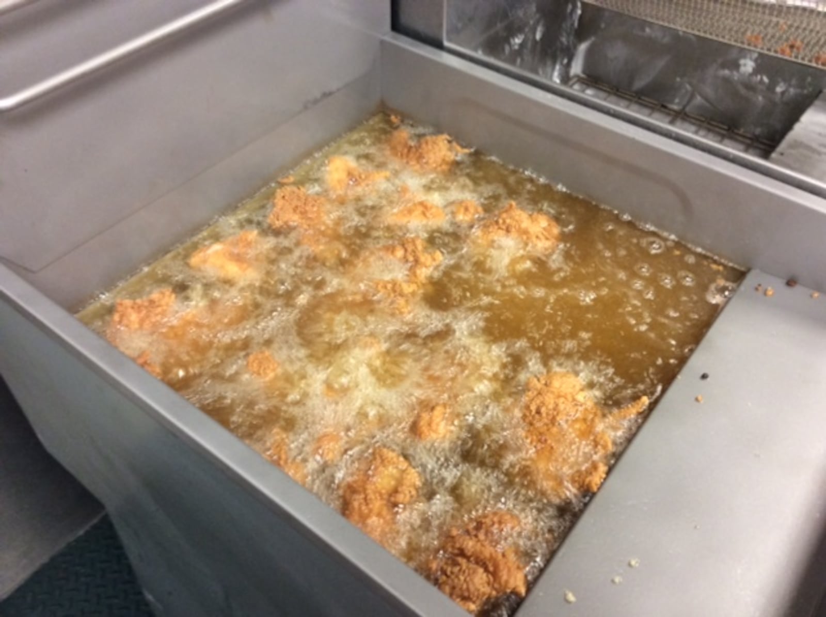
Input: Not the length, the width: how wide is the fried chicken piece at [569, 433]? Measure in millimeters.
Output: 100 mm.
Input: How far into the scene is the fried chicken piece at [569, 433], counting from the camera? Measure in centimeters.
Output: 90.2 cm.
